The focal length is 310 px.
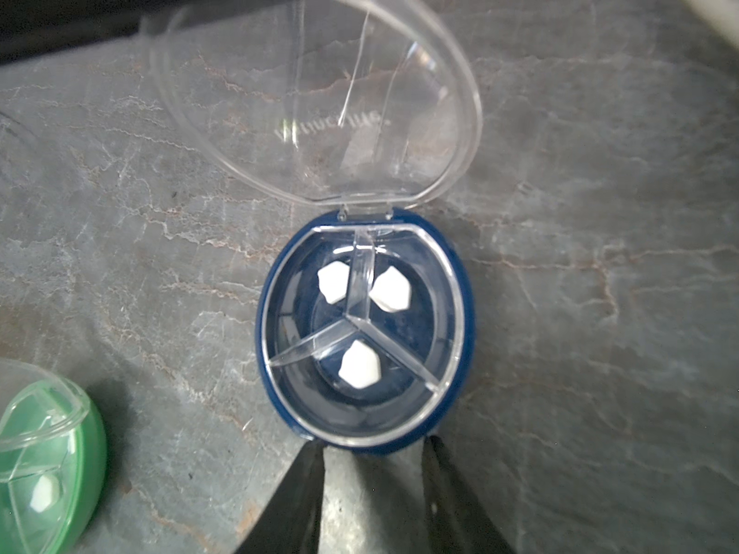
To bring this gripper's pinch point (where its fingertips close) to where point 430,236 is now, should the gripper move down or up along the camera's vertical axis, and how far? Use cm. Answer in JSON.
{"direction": "up", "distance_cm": 6.2}

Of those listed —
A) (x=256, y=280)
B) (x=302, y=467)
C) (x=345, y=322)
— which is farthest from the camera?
(x=256, y=280)

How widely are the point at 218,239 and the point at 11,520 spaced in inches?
5.85

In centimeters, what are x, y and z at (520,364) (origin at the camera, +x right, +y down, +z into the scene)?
(4.6, 2.5, 9.4)

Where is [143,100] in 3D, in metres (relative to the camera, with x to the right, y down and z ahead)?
(-0.141, -0.103, 0.195)

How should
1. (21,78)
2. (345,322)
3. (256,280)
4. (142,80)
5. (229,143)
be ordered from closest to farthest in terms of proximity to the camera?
1. (345,322)
2. (256,280)
3. (229,143)
4. (142,80)
5. (21,78)

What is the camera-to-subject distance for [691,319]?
0.081 meters

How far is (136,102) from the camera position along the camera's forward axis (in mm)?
198

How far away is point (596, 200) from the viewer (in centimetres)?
9.5

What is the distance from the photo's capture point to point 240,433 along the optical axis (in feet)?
0.405

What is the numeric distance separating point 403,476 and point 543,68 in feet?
0.455

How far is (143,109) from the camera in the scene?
0.634 feet

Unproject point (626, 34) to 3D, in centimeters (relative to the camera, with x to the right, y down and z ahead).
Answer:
(8.6, -7.5, 10.1)

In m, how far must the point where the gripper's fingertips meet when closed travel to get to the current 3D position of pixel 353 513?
0.024

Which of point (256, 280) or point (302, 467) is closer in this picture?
point (302, 467)

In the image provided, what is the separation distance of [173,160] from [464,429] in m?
0.189

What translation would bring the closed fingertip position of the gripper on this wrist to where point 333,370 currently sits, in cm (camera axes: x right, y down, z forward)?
(-1.4, -2.1, 0.9)

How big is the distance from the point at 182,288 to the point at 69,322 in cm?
8.5

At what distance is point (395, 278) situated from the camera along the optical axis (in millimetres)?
102

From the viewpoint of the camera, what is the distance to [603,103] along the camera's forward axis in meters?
0.100

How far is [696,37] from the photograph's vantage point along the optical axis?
0.094 m

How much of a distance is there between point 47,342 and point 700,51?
0.315 m

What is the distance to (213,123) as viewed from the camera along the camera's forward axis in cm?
16.7

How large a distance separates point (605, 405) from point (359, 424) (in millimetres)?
69

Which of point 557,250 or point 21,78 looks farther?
point 21,78

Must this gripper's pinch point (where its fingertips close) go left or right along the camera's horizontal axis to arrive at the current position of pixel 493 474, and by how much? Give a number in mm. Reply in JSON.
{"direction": "right", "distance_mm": 35}

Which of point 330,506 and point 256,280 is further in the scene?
point 256,280
